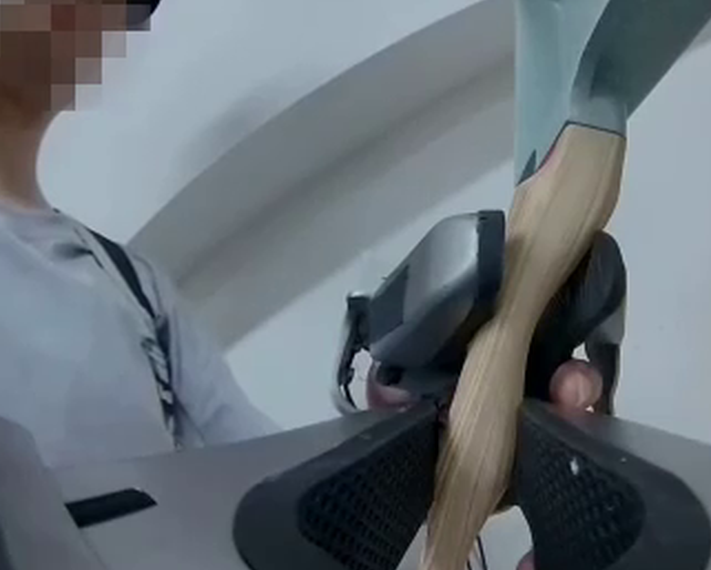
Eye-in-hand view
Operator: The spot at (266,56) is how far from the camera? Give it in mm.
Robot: The spot at (266,56) is at a depth of 412 mm.
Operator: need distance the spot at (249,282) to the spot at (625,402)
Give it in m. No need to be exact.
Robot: The distance separating the spot at (249,282) and the spot at (625,402) is roughly 0.59 m.
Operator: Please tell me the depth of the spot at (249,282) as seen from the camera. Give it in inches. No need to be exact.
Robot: From the viewpoint of this photo, the spot at (249,282) is 22 in away.
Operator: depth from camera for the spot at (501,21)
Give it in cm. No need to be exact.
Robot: From where the picture was taken, the spot at (501,21) is about 32 cm away.
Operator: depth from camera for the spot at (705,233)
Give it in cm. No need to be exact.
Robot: The spot at (705,233) has a depth from the camera of 31 cm.
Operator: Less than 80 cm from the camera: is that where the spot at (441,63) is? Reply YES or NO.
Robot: YES.
